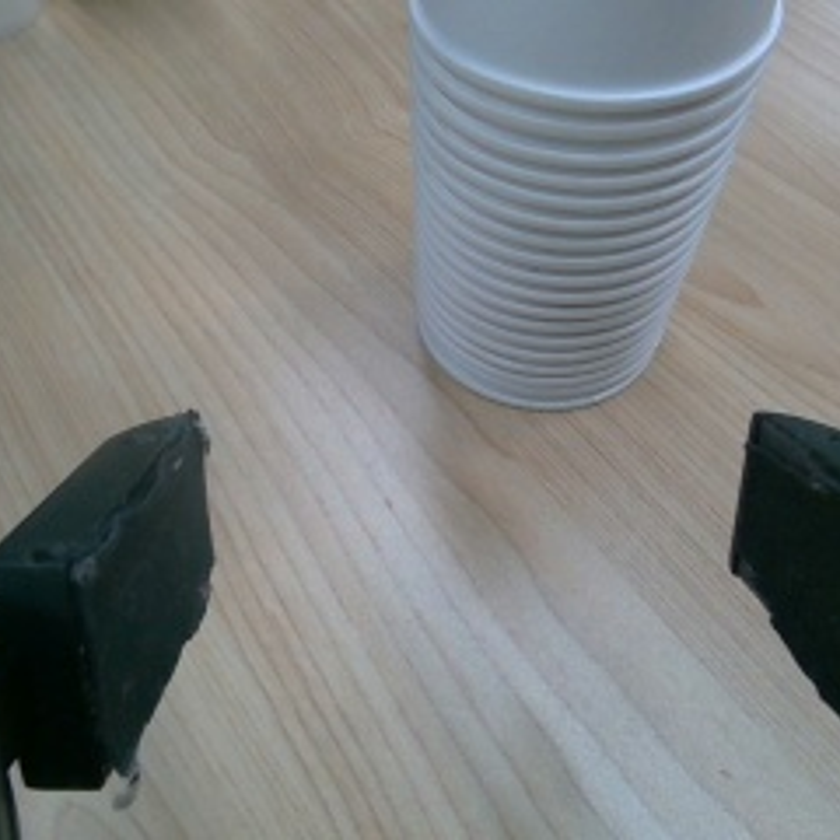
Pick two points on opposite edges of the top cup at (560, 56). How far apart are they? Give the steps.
Actual span: about 5.6 cm
Opposite edges: (446, 56), (761, 56)
Apparent span = 761 - 446 = 315 px
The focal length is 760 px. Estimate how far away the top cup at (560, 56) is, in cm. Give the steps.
Distance from the camera = focal length * actual span / apparent span = 760 * 5.6 / 315 = 13.5 cm
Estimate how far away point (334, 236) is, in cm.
24.9
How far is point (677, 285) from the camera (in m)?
0.188
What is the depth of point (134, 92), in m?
0.296
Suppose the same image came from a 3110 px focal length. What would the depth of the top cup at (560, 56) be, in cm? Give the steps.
Distance from the camera = focal length * actual span / apparent span = 3110 * 5.6 / 315 = 55.3 cm
